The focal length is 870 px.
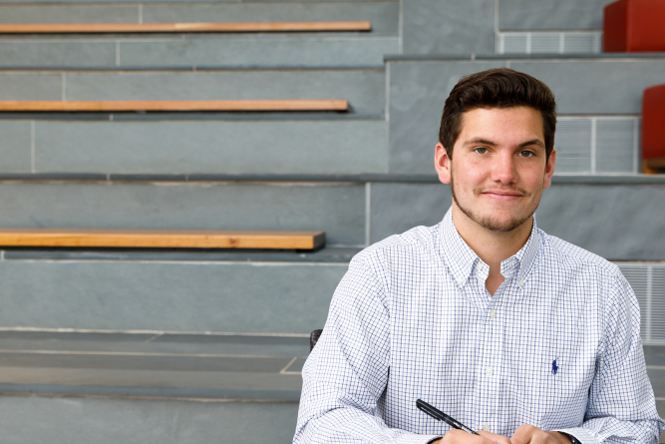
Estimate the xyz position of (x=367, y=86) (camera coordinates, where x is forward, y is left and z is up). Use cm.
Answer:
(351, -14, 54)

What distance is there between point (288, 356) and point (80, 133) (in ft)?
4.84

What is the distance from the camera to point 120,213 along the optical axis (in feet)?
9.13

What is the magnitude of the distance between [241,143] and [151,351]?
3.86 ft

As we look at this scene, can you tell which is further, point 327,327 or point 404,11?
point 404,11

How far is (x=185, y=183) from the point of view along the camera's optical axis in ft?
9.05

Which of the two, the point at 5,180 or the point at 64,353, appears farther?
the point at 5,180

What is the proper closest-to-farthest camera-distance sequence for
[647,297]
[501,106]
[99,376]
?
[501,106] < [99,376] < [647,297]

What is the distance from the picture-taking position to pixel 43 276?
8.08 feet

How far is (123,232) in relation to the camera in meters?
2.57

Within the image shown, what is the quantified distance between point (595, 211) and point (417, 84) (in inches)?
36.0

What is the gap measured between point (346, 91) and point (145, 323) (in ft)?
4.74

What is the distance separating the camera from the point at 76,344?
2290mm

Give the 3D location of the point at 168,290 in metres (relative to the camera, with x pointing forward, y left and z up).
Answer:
(2.46, 0.46, -0.20)

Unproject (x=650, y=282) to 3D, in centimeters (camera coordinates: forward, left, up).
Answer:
(253, -93, -18)

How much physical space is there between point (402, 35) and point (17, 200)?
1.85 meters

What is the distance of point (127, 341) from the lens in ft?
7.72

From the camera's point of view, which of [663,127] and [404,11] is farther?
[404,11]

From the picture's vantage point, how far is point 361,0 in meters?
4.21

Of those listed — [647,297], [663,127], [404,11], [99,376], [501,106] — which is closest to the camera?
[501,106]

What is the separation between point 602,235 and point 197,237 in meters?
1.18

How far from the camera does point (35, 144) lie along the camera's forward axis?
3.20 m

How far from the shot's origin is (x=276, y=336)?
2440 millimetres
